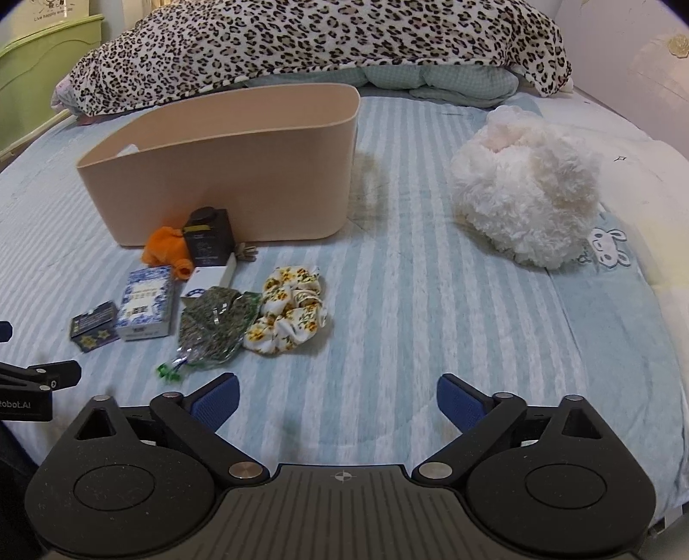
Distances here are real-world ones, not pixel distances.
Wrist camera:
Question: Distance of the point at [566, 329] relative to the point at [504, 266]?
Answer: Approximately 8.9 cm.

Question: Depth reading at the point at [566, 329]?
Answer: The camera is 24.2 cm from the point at [566, 329].

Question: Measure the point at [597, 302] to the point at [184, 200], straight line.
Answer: 41.7 cm or so.

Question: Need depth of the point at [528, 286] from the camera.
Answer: About 27.5 cm from the camera.

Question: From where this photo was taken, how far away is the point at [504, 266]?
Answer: About 29.0 cm from the camera.

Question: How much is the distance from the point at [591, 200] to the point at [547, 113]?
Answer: About 52.1 cm.

